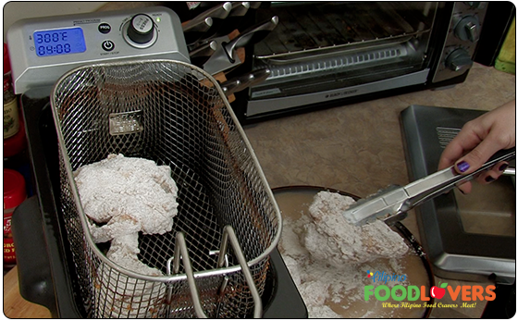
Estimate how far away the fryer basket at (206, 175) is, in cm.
54.4
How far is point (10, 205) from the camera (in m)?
0.66
